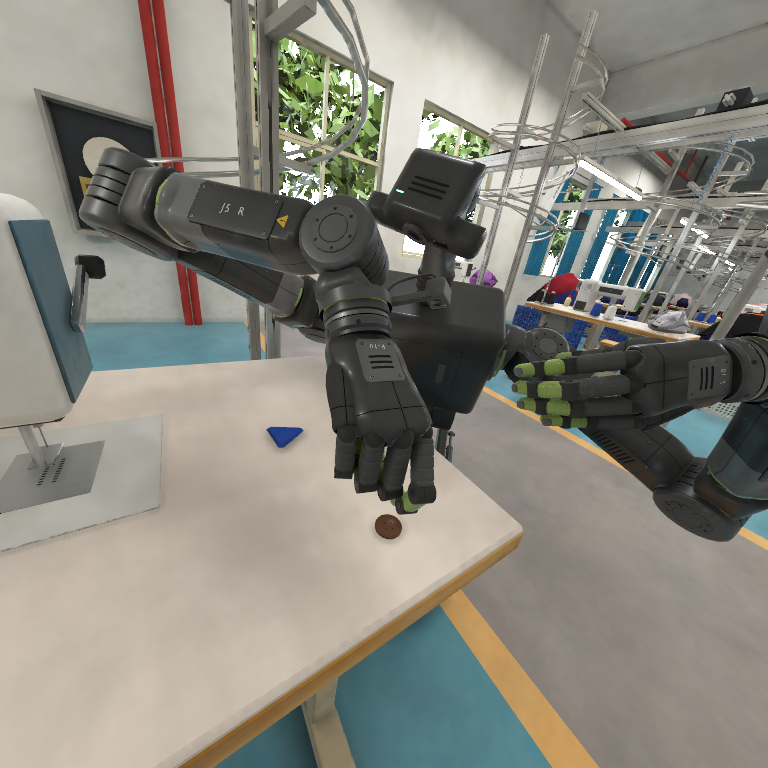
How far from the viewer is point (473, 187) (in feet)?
1.180

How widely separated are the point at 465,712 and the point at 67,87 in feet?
13.706

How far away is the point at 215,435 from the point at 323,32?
13.667 ft

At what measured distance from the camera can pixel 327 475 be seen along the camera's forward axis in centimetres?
35.2

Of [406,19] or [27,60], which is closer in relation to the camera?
[27,60]

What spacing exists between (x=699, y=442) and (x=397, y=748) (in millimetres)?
2949

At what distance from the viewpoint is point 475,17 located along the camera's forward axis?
342.0 cm

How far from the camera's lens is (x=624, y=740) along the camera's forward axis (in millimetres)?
727

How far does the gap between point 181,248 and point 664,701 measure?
1525mm

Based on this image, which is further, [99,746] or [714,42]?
[714,42]

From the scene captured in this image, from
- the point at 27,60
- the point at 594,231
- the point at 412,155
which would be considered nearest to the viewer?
the point at 412,155

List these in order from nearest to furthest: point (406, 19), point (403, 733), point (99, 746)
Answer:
1. point (99, 746)
2. point (403, 733)
3. point (406, 19)

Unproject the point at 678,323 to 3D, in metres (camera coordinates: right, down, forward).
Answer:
(2.010, -0.413, 1.994)

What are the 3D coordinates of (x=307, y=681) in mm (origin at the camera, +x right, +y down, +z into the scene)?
(-50, 196, 193)

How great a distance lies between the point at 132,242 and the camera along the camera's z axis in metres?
0.352

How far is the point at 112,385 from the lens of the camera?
0.463 m

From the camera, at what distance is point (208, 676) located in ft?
0.598

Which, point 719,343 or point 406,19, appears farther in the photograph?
point 406,19

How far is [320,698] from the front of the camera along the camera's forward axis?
58.8cm

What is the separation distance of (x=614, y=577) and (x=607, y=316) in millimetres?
1870

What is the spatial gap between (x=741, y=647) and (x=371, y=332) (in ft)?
5.451

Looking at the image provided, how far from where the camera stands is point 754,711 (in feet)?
2.675

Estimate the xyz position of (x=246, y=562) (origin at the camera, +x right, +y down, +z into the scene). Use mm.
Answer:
(-116, 151, 248)
